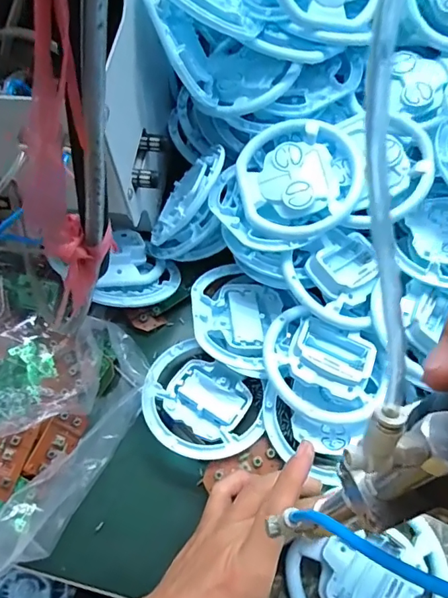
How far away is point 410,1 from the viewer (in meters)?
0.387

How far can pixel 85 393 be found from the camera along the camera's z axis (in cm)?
39.0

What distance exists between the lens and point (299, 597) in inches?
11.91

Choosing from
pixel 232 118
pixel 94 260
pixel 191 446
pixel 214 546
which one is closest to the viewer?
pixel 94 260

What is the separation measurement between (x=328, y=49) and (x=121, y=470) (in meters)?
0.382

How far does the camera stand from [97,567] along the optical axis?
1.156ft

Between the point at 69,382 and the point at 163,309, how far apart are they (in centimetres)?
10.3

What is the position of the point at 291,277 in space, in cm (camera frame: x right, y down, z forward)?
(5.4, -1.7, 36.7)

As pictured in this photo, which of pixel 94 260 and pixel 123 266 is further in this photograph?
pixel 123 266

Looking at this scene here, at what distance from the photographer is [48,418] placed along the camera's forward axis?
14.59 inches

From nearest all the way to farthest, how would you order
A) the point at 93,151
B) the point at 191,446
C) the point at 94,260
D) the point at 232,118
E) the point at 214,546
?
the point at 93,151 → the point at 94,260 → the point at 214,546 → the point at 191,446 → the point at 232,118

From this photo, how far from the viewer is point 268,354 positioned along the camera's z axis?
36.5 cm

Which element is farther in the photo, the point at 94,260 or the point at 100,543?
the point at 100,543

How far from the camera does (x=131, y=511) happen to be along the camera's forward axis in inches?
14.53

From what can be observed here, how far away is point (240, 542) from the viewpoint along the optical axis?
27.4cm

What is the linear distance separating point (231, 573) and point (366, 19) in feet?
1.373

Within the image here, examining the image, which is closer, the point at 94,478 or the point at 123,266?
the point at 94,478

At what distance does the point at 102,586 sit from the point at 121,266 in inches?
9.96

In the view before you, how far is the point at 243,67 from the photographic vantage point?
415 millimetres

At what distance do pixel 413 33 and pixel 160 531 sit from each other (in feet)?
1.541

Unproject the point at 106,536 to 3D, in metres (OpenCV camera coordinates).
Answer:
(-0.091, 0.183, 0.358)

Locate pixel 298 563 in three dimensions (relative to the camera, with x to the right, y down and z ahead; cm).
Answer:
(5.0, 17.8, 31.2)

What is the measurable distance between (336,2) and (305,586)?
0.436 m
